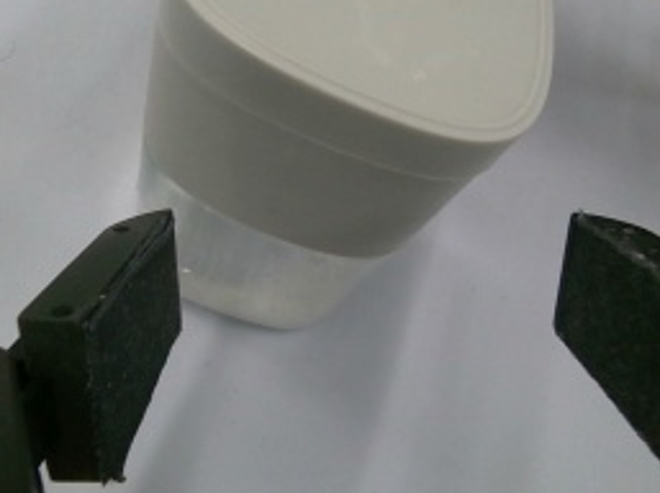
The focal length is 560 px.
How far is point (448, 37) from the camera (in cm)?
10.5
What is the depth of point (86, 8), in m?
0.22
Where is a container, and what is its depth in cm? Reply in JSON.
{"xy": [353, 60], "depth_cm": 9.4}
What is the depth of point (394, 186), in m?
0.11
